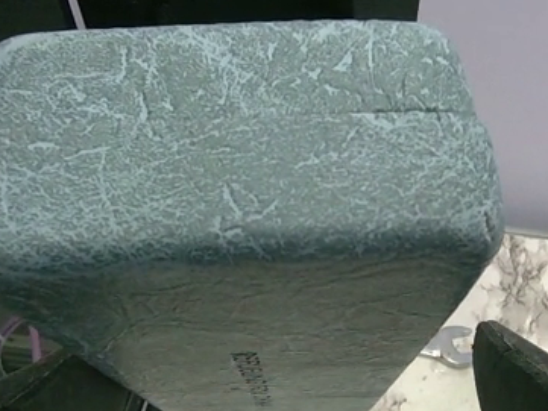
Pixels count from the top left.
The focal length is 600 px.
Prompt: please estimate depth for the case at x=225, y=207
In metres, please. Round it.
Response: Roughly 0.07 m.

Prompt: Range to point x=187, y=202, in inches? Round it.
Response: I'd estimate 3 in.

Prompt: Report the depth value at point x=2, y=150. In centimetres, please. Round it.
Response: Estimated at 7 cm.

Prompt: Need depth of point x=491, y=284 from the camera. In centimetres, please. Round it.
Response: That's 65 cm.

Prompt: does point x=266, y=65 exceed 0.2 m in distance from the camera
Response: no

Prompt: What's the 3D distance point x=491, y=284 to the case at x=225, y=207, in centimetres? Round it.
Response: About 64 cm, straight-line.

